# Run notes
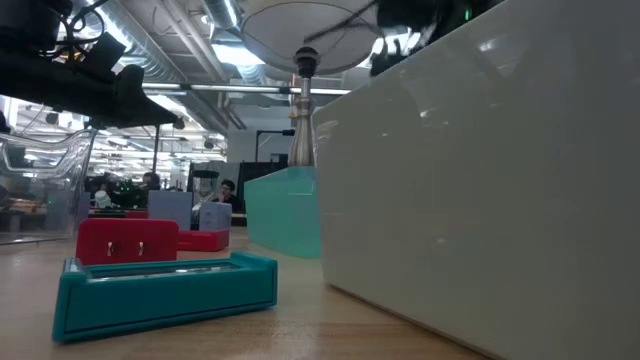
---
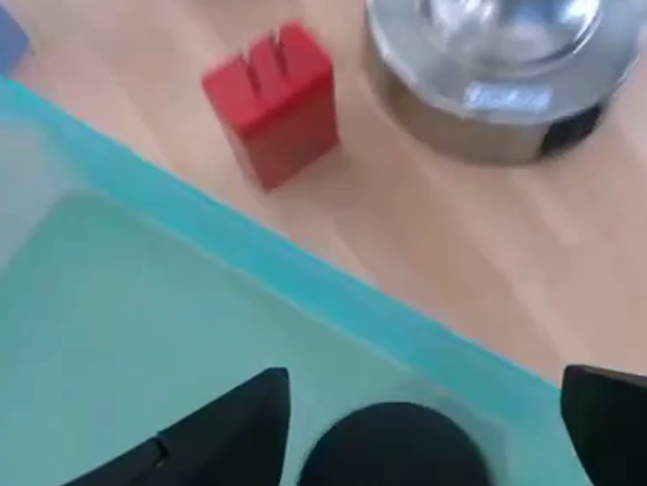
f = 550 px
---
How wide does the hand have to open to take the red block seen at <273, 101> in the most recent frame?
5 cm
